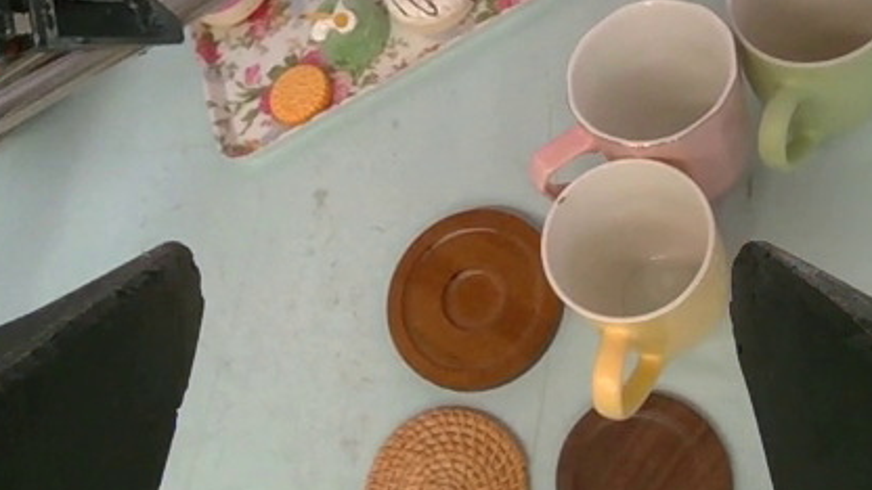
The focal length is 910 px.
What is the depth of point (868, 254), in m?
0.469
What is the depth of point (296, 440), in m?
0.547
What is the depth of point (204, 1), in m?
0.685
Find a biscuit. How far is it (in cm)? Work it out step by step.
Pixel: (298, 99)
Edges: (269, 112), (328, 75)
Size in the image = sqrt((328 - 269)**2 + (112 - 75)**2) = 70 px
Physical size ~ 5.1 cm
Depth = focal length * physical size / size in the image = 910 * 5.1 / 70 = 66.3 cm
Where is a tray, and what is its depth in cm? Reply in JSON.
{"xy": [250, 51], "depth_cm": 70.4}
